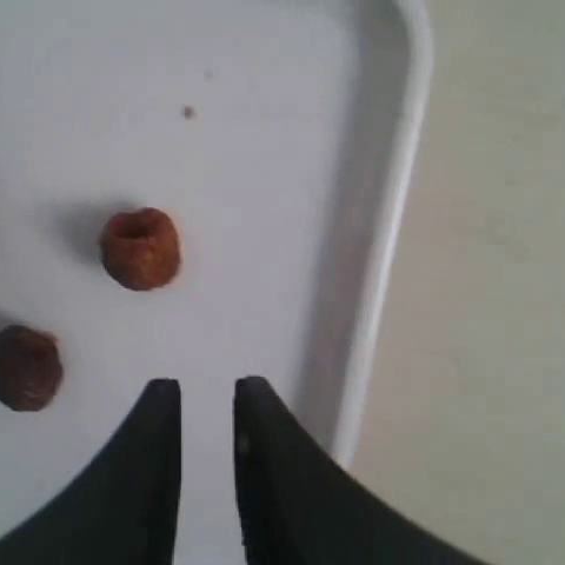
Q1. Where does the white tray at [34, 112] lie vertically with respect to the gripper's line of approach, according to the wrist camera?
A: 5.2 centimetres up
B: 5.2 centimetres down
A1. A

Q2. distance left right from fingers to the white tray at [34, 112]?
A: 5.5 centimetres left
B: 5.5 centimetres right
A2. A

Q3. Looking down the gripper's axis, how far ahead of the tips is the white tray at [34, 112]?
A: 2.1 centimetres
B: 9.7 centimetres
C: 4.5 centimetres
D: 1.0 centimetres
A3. B

